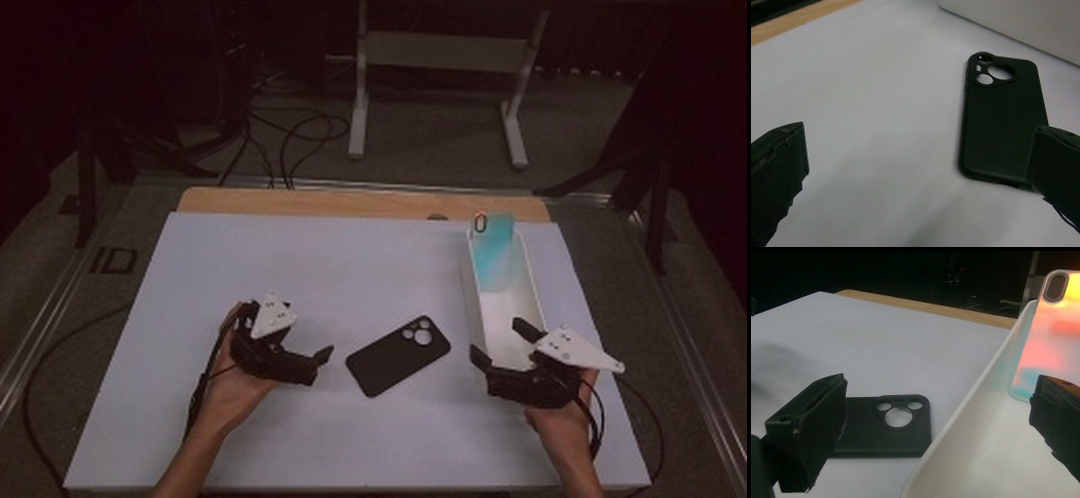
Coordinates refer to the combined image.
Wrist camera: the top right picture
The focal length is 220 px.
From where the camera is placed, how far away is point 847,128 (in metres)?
0.214

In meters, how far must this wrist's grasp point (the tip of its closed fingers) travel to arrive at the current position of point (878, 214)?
0.085

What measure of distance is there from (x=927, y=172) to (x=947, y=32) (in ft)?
0.731

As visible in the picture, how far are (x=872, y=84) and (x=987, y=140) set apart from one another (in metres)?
0.136

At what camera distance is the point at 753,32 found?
0.349 m

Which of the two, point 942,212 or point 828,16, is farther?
point 828,16

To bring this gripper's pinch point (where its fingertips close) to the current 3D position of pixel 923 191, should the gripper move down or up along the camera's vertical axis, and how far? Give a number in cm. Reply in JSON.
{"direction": "down", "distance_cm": 4.7}

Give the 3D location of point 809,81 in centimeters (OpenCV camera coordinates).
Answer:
(-12.5, -4.9, 25.2)

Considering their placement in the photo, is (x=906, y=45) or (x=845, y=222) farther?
(x=906, y=45)

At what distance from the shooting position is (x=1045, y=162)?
0.085 m

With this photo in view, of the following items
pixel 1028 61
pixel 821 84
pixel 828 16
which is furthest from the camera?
pixel 828 16

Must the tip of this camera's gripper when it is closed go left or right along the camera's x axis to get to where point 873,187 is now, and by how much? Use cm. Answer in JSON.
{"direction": "left", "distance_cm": 3.3}

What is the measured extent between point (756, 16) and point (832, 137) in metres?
1.939

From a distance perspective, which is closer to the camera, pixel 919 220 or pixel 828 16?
pixel 919 220

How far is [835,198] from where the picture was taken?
172 millimetres

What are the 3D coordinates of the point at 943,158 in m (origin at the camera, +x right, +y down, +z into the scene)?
(0.024, 0.031, 0.199)

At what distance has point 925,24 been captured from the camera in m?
0.338

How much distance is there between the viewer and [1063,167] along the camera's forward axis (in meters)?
0.078

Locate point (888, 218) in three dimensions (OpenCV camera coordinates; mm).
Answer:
(-20, 71, 165)

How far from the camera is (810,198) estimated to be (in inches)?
6.69

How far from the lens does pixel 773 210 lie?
65 mm

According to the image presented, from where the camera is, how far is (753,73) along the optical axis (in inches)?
10.12

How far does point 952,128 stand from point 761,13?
199.7 cm

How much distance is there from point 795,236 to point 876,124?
0.376 ft

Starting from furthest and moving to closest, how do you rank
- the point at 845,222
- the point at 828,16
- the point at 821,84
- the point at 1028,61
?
the point at 828,16 > the point at 1028,61 > the point at 821,84 > the point at 845,222

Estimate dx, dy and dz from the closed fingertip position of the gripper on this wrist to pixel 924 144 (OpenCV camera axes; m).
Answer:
(0.008, 0.012, 0.093)

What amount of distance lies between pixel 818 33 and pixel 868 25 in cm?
7.5
